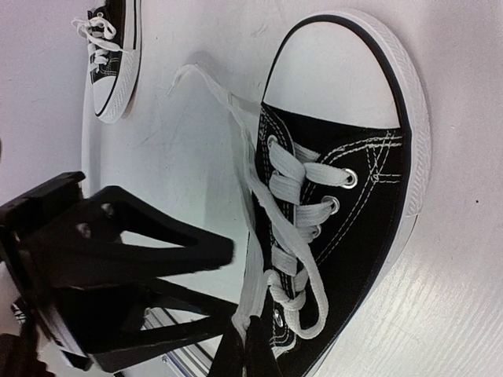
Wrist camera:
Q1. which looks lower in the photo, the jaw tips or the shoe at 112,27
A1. the jaw tips

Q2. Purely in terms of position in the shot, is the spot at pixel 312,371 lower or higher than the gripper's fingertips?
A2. lower

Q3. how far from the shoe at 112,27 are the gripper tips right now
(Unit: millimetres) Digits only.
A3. 356

